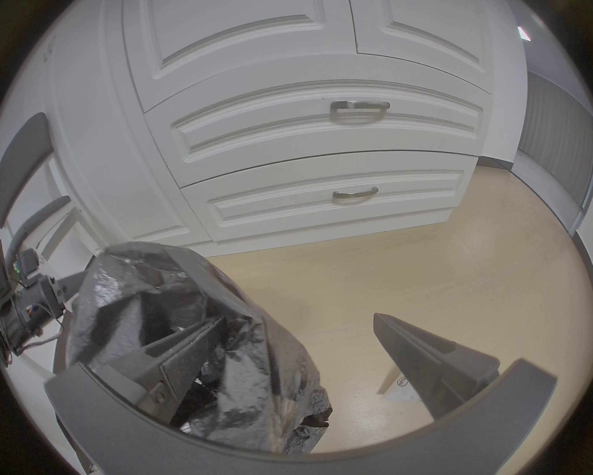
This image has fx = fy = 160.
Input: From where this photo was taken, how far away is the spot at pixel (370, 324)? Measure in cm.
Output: Around 30.5 centimetres.
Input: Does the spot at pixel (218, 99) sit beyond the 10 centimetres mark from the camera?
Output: Yep.
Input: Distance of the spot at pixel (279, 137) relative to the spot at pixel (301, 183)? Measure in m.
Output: Around 0.106 metres.
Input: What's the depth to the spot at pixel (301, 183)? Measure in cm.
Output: Around 33.3 centimetres.
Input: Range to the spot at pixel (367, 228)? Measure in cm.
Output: Around 45.4 centimetres.
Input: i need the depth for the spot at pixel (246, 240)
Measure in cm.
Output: Around 45.6 centimetres.
